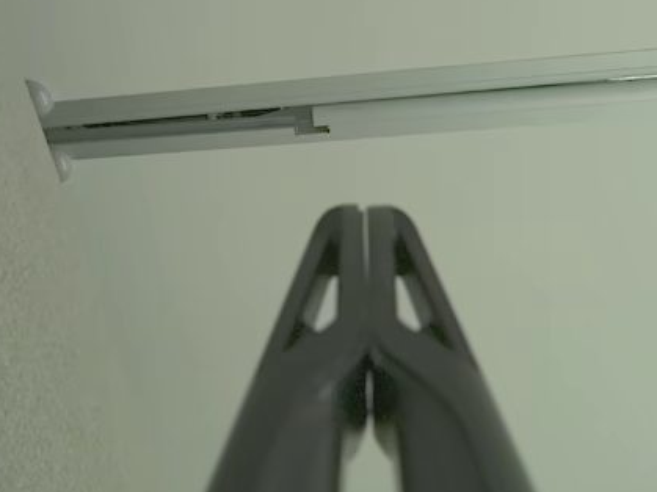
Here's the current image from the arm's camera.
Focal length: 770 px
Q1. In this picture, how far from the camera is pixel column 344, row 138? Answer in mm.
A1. Depth: 759 millimeters.

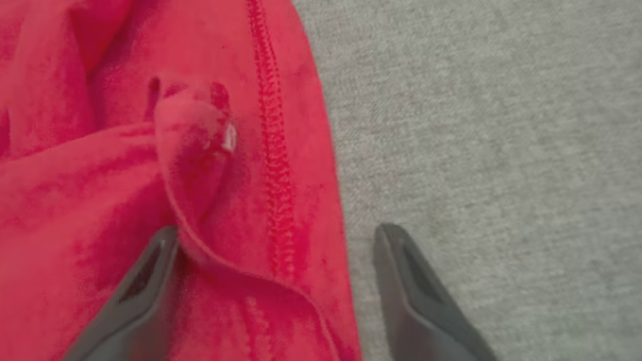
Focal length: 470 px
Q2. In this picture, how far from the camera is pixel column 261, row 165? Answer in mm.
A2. Depth: 108 millimeters.

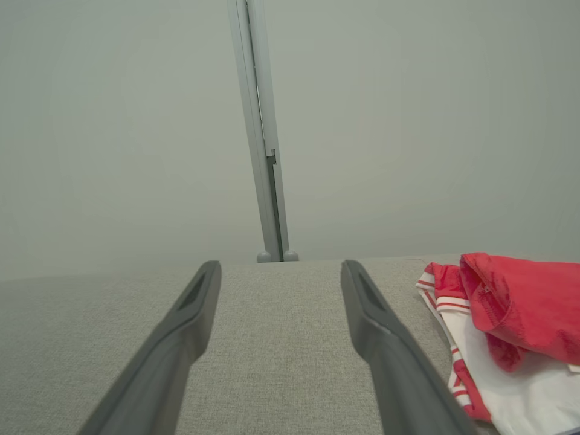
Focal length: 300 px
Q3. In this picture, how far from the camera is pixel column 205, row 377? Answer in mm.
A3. Depth: 237 millimeters.

